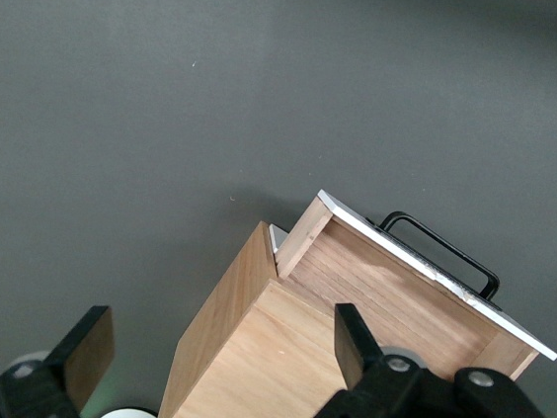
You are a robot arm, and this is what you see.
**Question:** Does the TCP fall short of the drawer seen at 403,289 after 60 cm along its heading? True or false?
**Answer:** false

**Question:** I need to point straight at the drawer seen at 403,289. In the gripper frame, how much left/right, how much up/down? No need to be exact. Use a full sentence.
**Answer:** Move the gripper 21 cm to the right and 10 cm down.

